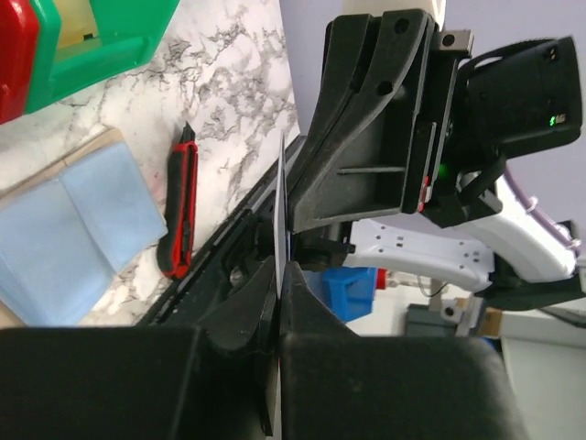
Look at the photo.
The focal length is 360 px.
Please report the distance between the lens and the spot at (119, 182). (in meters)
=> Roughly 0.286 meters.
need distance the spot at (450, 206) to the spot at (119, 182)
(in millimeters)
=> Roughly 269 millimeters.
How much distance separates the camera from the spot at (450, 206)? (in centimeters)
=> Roughly 29.5 centimeters.
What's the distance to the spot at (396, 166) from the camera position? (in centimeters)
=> Roughly 18.9 centimeters.
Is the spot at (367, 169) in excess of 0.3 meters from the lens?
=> No.
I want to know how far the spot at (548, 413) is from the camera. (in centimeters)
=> Roughly 225.0 centimeters.
